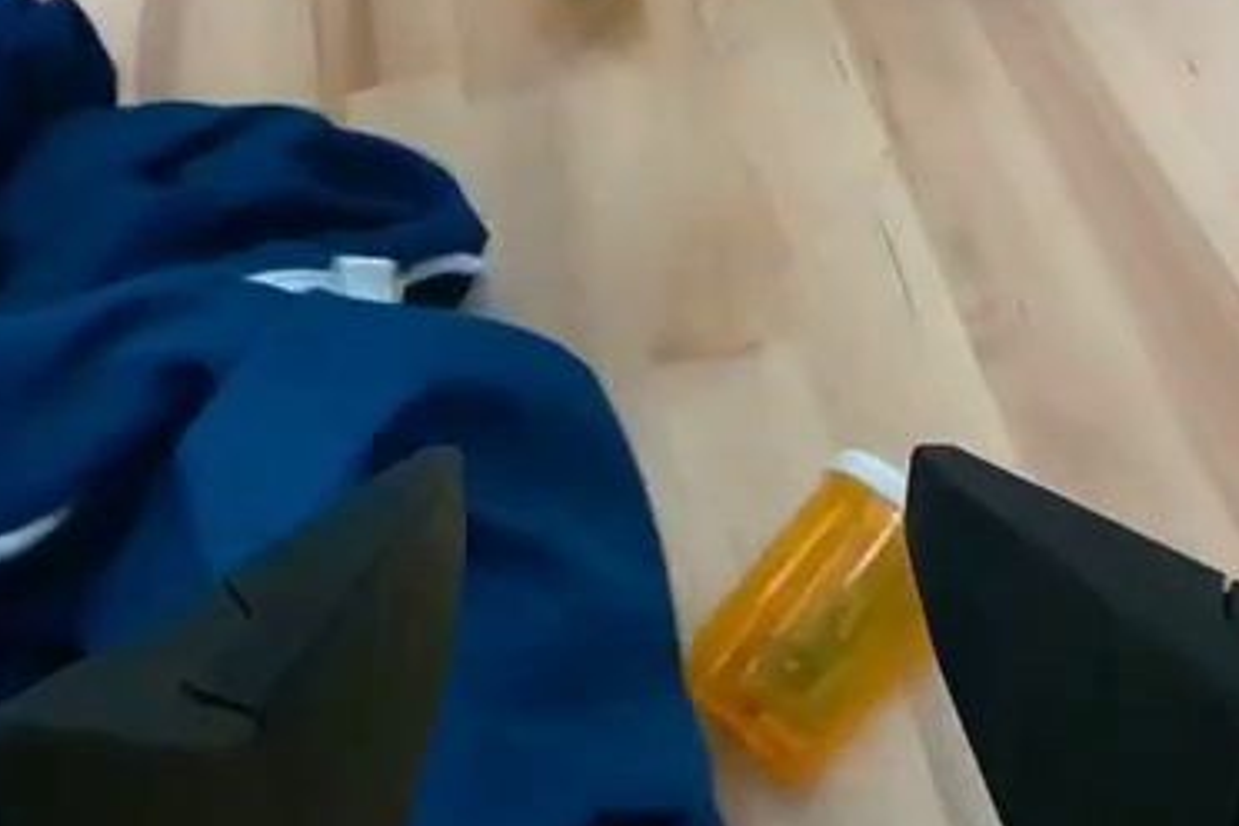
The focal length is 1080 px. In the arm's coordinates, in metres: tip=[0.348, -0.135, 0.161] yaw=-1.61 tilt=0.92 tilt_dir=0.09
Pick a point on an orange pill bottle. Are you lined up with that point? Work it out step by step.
Orange pill bottle: at (804, 631)
Where the gripper would land, going straight down: (765, 762)
Offset right in the picture ≈ 0.012 m
Offset up in the picture ≈ 0.024 m
Picture right, in the arm's axes = (cos(yaw), sin(yaw)) = (cos(-1.61), sin(-1.61)) = (-0.039, -0.999)
Picture up, in the arm's axes = (-sin(yaw), cos(yaw)) = (0.999, -0.039)
Move = offset right × picture right + offset up × picture up = 0.012 × (-0.039, -0.999) + 0.024 × (0.999, -0.039) = (0.024, -0.013) m
New position = tip + move = (0.348, -0.135) + (0.024, -0.013) = (0.372, -0.148) m
Distance to move = √(0.024² + (-0.013)²) = 0.027 m
Lined up (within 0.02 m)? 0.027 ≥ 0.02, so no
